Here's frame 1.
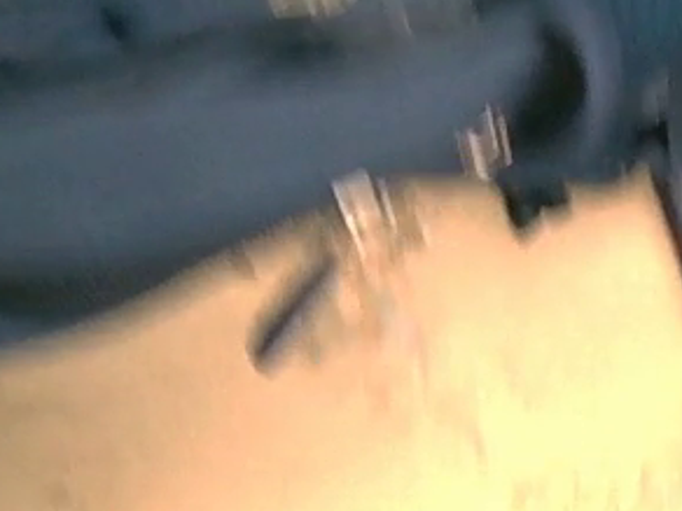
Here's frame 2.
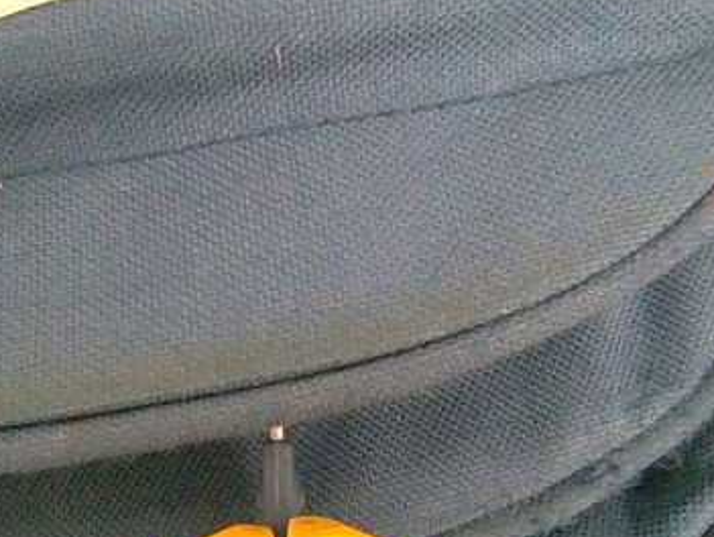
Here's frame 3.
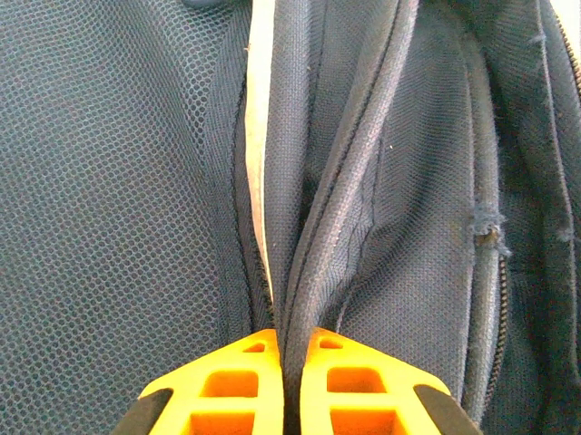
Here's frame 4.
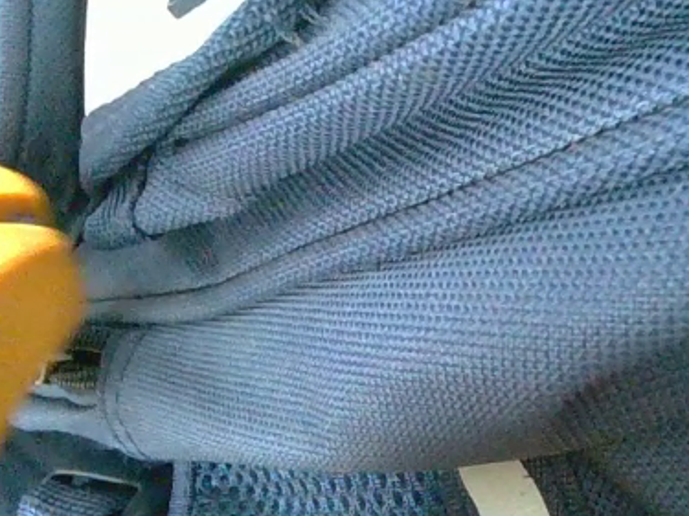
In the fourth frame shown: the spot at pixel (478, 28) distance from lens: 0.064 m
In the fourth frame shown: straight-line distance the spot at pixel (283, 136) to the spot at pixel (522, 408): 0.041 m
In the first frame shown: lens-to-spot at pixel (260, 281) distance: 0.280 m
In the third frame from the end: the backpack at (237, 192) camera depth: 0.096 m
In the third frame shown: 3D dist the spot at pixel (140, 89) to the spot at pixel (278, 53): 0.077 m
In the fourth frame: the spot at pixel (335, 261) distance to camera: 0.088 m
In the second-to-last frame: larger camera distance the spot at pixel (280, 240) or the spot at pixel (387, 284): the spot at pixel (387, 284)
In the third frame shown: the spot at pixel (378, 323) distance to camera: 0.105 m
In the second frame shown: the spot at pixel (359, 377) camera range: 0.092 m
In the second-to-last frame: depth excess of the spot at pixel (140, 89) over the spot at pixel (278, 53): 0.051 m
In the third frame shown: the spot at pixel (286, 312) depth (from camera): 0.076 m
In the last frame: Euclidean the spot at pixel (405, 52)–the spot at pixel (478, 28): 0.008 m
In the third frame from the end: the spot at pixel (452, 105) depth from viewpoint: 0.100 m
